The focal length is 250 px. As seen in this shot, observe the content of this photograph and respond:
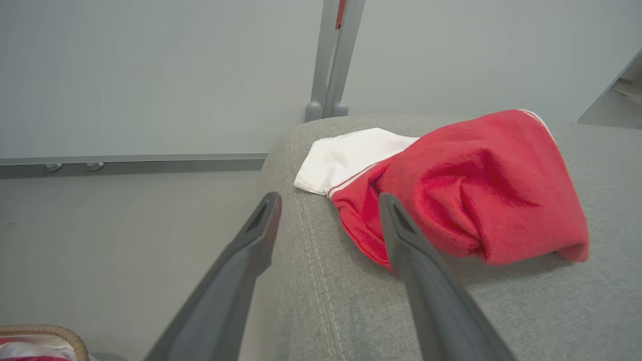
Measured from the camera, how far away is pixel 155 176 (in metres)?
0.650

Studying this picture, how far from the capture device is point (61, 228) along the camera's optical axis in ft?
1.657

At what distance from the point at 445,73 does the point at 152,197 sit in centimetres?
79.5

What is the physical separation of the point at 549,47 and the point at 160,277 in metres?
1.075

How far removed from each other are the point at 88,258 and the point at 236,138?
1.288 ft

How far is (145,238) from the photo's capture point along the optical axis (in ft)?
1.710

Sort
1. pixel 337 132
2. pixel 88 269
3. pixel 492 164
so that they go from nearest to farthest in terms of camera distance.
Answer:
pixel 492 164, pixel 337 132, pixel 88 269

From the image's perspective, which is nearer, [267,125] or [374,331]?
[374,331]

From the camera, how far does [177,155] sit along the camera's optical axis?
618mm

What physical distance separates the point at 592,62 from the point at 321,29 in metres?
0.826

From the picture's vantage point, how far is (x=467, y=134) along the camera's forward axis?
18.6 cm

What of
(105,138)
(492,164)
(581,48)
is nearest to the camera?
(492,164)

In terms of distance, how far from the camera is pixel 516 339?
0.482 ft

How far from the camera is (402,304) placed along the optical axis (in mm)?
165

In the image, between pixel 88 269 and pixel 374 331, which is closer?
pixel 374 331

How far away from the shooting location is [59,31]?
1.286 feet

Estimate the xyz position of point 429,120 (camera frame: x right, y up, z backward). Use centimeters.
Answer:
(16.3, 9.0, -36.8)

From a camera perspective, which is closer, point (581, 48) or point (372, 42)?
point (372, 42)

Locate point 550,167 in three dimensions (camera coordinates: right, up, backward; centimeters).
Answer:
(14.7, 0.8, -15.2)

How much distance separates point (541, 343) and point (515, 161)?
4.56 inches

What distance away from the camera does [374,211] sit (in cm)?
19.2

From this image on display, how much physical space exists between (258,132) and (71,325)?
1.666ft

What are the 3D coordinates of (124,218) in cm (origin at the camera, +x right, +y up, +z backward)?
(-44.8, -8.8, -54.8)
